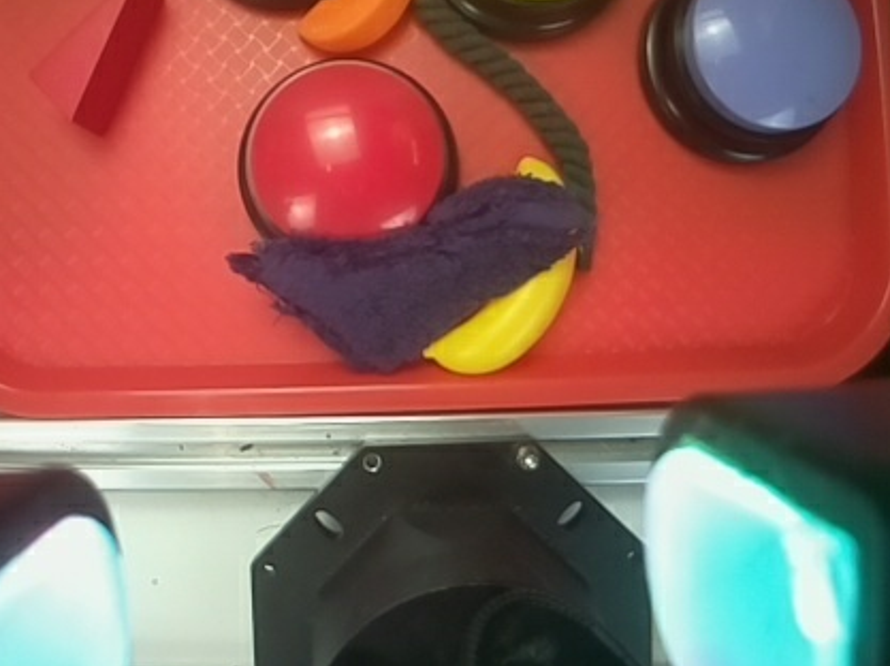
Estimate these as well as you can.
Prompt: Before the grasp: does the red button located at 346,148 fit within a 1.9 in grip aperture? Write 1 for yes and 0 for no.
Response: 0

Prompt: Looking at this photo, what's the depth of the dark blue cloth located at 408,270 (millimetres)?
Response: Approximately 245 mm

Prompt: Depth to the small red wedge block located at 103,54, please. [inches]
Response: Approximately 10.4 in

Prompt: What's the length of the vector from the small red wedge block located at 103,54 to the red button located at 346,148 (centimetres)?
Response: Approximately 10.2 cm

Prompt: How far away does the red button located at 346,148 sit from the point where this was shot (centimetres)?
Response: Approximately 25.4 cm

